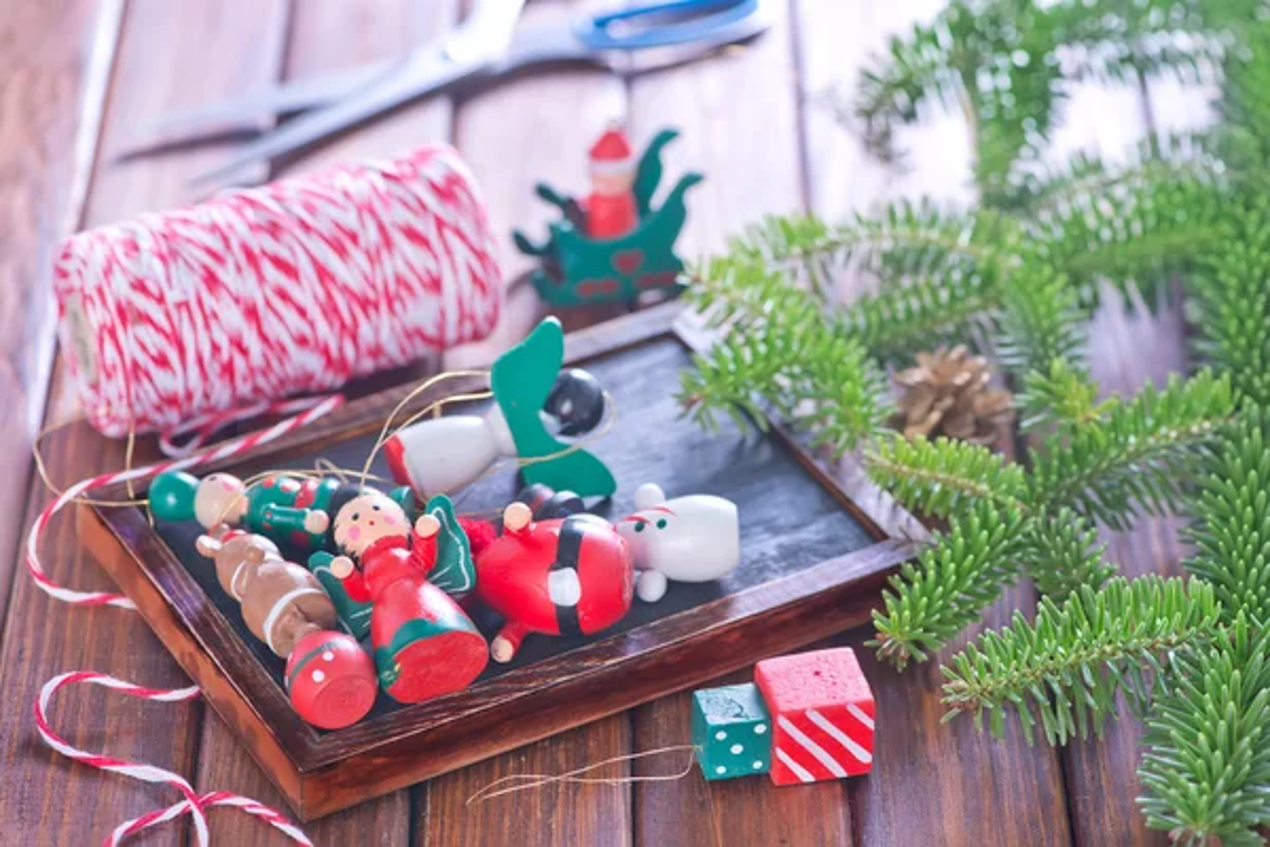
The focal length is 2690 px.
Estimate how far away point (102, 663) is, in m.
0.600
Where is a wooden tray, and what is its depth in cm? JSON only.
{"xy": [551, 680], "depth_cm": 57.2}
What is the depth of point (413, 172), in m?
0.678
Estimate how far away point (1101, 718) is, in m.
0.569
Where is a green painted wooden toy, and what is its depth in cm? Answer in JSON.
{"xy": [513, 426], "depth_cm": 61.7}
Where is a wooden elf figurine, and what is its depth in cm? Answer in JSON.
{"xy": [255, 505], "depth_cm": 60.1}
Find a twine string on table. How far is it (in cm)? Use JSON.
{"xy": [585, 780], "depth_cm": 57.3}
